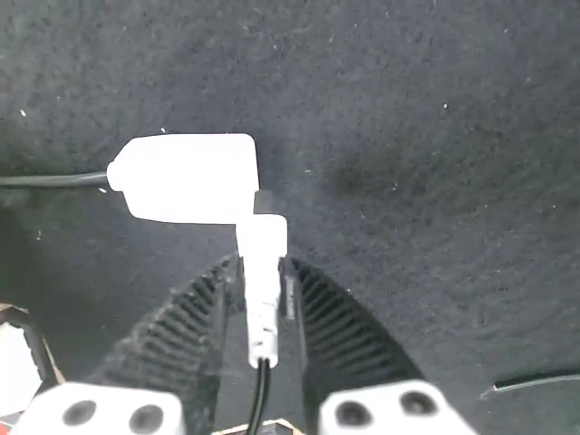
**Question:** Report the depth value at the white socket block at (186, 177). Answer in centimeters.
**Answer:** 14.3 centimeters

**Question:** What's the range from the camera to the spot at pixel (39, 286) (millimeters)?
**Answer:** 203 millimeters

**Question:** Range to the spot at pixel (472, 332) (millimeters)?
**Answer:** 204 millimeters

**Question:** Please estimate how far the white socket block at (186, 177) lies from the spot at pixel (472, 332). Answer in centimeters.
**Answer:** 15.8 centimeters

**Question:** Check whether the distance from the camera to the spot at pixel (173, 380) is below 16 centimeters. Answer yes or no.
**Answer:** yes

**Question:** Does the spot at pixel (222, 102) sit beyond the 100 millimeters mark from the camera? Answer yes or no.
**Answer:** yes

